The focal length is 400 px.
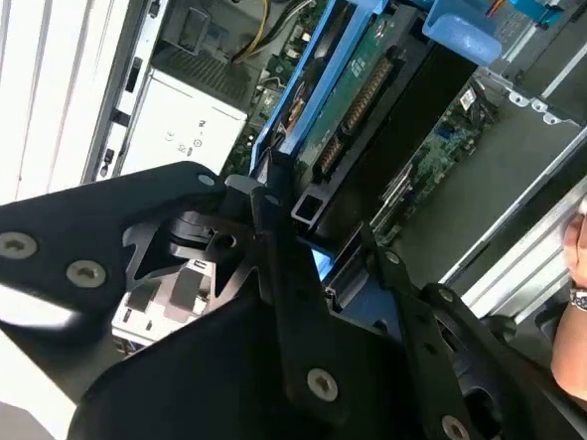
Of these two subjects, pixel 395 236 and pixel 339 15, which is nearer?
pixel 339 15

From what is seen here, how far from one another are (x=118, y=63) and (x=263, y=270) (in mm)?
249

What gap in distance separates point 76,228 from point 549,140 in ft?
1.24

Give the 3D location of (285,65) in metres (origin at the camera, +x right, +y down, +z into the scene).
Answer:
(-0.009, -0.165, 0.416)

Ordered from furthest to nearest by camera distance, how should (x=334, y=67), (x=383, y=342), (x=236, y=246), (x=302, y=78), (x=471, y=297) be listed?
(x=471, y=297), (x=302, y=78), (x=334, y=67), (x=236, y=246), (x=383, y=342)

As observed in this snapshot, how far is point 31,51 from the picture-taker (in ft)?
1.41

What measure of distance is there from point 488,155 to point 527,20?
141mm

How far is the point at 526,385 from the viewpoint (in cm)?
9.2

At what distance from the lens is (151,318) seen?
25.81 inches

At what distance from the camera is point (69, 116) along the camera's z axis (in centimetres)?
46.9

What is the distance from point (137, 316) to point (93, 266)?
2.118 ft

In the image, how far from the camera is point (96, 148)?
30.6 centimetres

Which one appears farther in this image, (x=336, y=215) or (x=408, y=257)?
(x=408, y=257)

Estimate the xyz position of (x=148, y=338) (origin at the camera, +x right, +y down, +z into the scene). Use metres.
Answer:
(-0.252, 0.205, 0.681)

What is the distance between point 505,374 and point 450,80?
0.248 ft

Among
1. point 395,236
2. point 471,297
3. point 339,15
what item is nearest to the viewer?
point 339,15

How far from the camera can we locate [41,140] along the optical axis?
0.48 meters

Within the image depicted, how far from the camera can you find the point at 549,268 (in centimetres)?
59.4

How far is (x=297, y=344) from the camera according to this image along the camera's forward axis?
7.0cm

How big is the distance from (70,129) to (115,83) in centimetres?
24.8

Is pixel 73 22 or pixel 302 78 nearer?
pixel 302 78

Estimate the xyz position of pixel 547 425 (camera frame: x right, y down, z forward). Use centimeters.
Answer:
(5.3, 4.3, 8.3)

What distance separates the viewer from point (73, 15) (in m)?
0.41
